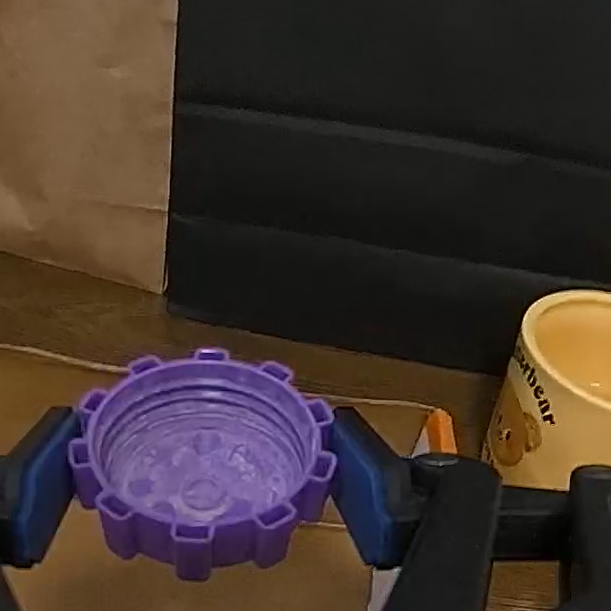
Which is nearer the right edge of the frame, the lid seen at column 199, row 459 or the yellow mug?
the yellow mug
To get the yellow mug out of the picture by the longest sideways route, do I slide it left or right?
left
A laser rangefinder at the camera fires one pulse that strikes both the lid and the yellow mug. Does the reflection off the lid come back later?
no
Subtracting the camera distance of the yellow mug from that of the lid, is the result positive or negative?
negative
